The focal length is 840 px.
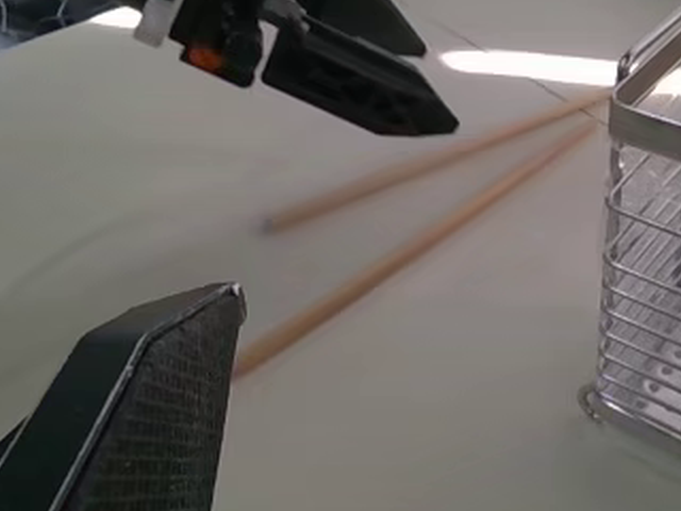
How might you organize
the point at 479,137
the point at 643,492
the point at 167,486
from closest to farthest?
the point at 167,486, the point at 643,492, the point at 479,137

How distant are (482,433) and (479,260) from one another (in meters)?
0.09

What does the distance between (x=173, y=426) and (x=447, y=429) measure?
243mm

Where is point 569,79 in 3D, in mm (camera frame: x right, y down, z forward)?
(134, -102, 481)

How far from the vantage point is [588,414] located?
301 millimetres

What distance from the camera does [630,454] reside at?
0.29 metres

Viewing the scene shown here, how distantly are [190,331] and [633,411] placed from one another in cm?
24.3

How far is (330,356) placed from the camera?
34.3 centimetres

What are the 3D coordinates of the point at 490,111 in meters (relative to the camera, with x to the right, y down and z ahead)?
(0.084, -0.080, 0.463)

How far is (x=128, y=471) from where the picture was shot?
6.9 centimetres

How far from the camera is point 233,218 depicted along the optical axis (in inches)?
16.46

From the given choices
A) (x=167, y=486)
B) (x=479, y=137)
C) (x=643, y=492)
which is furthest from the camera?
(x=479, y=137)

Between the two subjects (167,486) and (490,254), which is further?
(490,254)

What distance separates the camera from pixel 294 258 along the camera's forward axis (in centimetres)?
39.0

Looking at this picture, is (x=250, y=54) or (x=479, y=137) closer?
(x=250, y=54)

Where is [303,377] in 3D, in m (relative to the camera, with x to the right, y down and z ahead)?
(-0.014, 0.049, 0.337)

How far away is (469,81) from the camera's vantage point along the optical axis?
48.9 cm

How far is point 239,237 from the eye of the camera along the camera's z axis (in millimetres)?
406

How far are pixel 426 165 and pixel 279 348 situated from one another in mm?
138

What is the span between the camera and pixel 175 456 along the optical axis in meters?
0.08

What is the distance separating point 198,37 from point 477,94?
21.7 cm

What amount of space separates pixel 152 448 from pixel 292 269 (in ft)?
1.02

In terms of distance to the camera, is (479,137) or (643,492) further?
(479,137)
